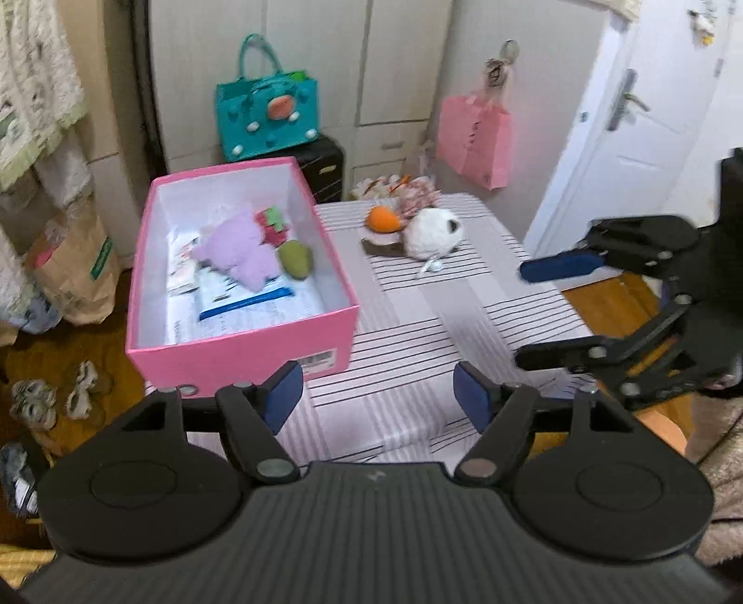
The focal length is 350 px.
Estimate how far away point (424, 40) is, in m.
1.05
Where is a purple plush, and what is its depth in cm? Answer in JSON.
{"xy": [239, 251], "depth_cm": 39.0}
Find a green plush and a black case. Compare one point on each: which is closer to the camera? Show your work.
Green plush: at (296, 260), depth ≈ 42.8 cm
Black case: at (325, 167), depth ≈ 101.6 cm
Depths: 42.8 < 101.6
Closer to the camera: green plush
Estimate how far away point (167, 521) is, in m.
0.04
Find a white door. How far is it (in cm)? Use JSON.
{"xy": [627, 140], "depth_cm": 85.5}
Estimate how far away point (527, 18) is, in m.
0.75
